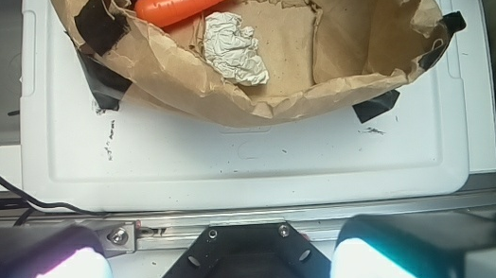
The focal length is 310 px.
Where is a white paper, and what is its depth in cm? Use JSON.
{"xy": [235, 47], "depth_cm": 23.7}
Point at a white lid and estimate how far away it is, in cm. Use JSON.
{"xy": [244, 158], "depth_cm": 27.6}
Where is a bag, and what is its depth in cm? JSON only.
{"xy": [301, 98], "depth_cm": 15.2}
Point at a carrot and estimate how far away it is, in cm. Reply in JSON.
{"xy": [187, 1], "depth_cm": 26.1}
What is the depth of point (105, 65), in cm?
18.8
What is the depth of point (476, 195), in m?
0.275
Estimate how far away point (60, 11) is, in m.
0.184
